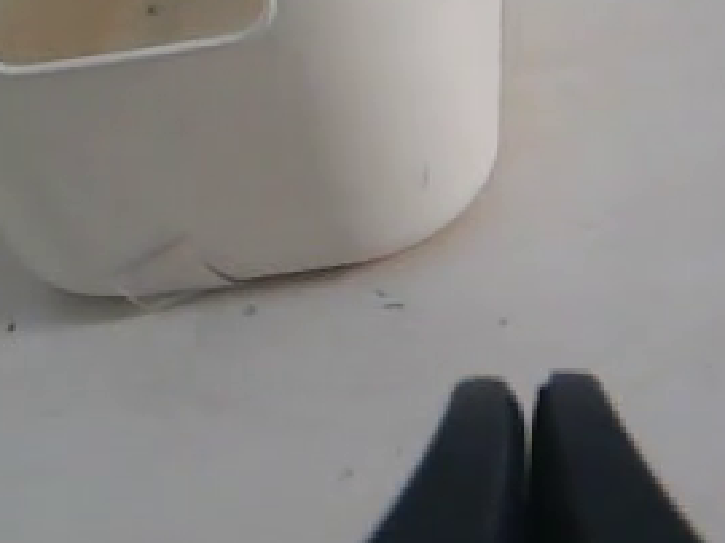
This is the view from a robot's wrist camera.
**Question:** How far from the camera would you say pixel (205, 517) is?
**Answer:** It's roughly 35.1cm from the lens.

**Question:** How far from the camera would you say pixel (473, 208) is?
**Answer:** It's roughly 40.9cm from the lens.

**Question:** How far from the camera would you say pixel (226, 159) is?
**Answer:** It's roughly 36.4cm from the lens.

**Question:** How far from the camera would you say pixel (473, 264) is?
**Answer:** It's roughly 39.1cm from the lens.

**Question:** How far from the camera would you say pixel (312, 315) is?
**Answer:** It's roughly 39.4cm from the lens.

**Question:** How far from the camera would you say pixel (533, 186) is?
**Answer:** It's roughly 40.9cm from the lens.

